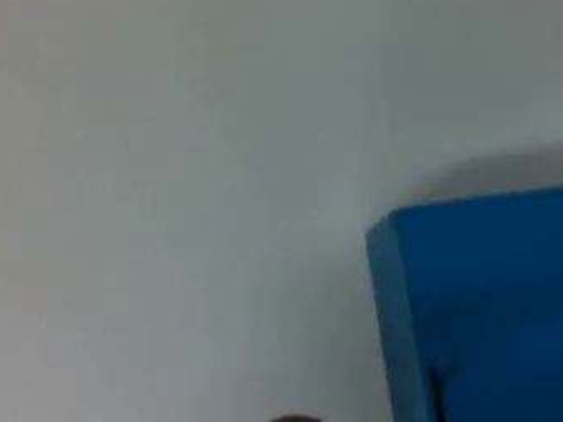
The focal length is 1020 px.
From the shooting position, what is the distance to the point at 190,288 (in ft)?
0.667

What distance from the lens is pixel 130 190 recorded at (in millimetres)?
205

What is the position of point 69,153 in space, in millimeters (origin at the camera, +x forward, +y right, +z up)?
(205, -41, 11)

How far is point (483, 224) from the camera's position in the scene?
154 millimetres

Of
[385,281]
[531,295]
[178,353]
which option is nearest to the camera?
[531,295]

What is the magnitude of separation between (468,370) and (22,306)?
0.092 metres

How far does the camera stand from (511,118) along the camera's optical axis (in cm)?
20.8

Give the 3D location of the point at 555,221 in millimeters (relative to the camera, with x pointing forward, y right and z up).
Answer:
(154, 42, -2)

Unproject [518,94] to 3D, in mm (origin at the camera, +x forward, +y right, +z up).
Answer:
(209, 49, 24)

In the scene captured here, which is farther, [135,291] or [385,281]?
[135,291]

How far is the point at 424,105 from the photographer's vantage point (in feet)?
0.682

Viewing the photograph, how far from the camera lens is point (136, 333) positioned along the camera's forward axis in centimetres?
20.2

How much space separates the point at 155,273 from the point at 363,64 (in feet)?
0.194

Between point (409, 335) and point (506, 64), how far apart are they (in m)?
0.075

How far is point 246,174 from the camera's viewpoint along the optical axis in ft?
0.675

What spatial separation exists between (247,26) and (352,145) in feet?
0.105

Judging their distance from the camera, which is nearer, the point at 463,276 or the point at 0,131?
the point at 463,276

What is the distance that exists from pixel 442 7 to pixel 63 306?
0.097 m

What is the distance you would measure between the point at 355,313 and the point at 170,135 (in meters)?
0.051

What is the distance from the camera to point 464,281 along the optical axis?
15.3cm

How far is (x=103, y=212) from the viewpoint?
0.671ft

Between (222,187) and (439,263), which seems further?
(222,187)

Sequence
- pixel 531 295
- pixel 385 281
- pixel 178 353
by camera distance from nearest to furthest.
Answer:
pixel 531 295 < pixel 385 281 < pixel 178 353
